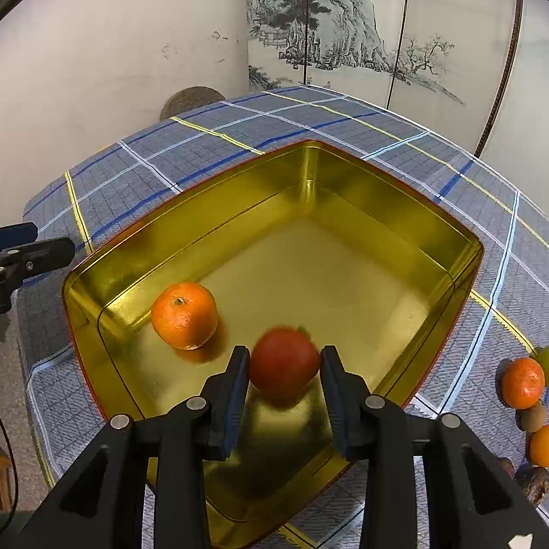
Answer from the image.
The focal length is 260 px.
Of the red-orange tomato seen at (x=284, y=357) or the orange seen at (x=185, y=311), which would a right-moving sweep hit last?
The red-orange tomato.
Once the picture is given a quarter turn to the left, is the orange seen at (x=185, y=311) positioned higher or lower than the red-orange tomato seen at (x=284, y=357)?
Lower.
